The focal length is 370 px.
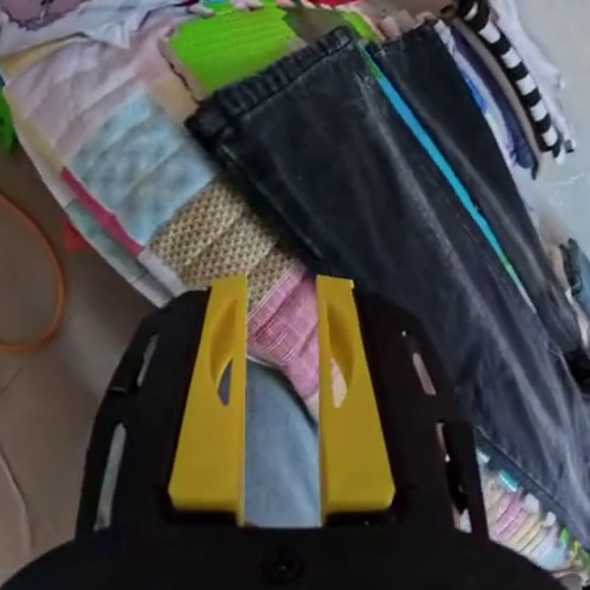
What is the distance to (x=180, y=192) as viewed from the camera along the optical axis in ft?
0.81

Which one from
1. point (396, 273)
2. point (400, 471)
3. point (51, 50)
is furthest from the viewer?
point (396, 273)

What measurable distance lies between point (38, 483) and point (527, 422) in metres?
0.87

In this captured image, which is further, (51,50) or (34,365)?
(34,365)

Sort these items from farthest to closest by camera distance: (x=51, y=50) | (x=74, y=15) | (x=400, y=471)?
(x=51, y=50), (x=74, y=15), (x=400, y=471)

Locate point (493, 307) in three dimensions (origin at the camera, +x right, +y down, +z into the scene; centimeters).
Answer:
(27.4, 2.0, 46.8)

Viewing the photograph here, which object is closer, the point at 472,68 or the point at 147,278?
the point at 147,278

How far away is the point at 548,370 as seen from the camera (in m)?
0.57

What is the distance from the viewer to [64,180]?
0.795 feet

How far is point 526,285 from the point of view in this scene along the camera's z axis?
0.67 metres

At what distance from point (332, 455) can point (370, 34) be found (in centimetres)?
78.5

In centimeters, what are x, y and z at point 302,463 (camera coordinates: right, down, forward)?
(0.6, 14.3, 29.7)

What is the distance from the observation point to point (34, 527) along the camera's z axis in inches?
21.82

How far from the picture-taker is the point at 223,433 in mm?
74

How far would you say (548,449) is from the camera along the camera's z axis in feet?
1.49

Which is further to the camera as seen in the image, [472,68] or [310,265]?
[472,68]

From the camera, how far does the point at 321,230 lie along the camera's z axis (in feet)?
0.90

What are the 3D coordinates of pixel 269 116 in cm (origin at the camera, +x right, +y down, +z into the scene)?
(-2.0, -13.6, 26.2)

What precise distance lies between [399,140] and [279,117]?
0.21 meters

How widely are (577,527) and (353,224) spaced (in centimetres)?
67.3

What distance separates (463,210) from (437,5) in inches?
34.83

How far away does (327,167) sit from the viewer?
0.30m

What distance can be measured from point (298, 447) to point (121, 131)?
0.28 meters
